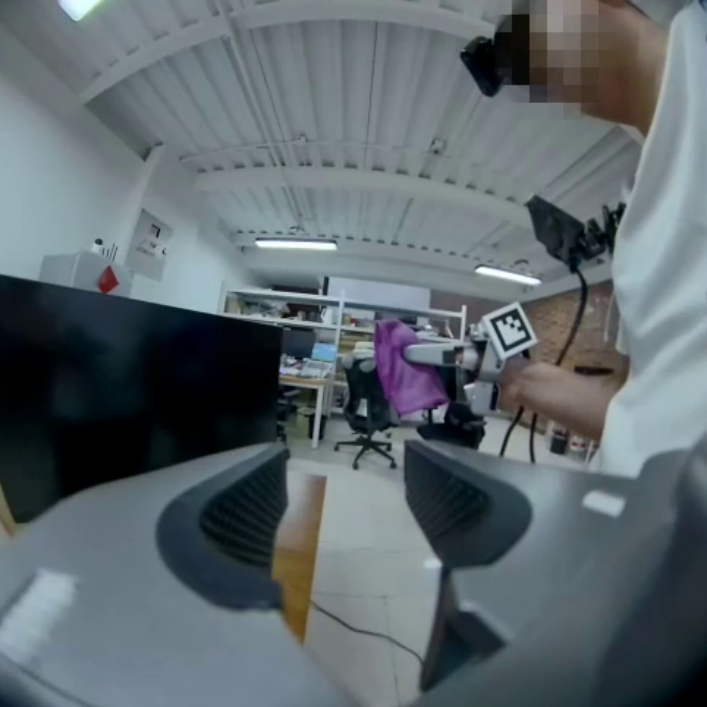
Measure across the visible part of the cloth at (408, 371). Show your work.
Actual size: about 14.4 cm
Opposite edges: (391, 318), (421, 412)
Size in pixels = sqrt((421 - 391)^2 + (412 - 318)^2) = 99 px
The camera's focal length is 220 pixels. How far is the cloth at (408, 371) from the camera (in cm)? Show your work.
Depth = focal length * actual size / size in pixels = 220 * 14.4 / 99 = 32.0 cm
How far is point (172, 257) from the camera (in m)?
1.908
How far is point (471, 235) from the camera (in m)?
2.621
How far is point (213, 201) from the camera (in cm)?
243.4
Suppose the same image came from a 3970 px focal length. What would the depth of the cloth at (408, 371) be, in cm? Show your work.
Depth = focal length * actual size / size in pixels = 3970 * 14.4 / 99 = 577.5 cm
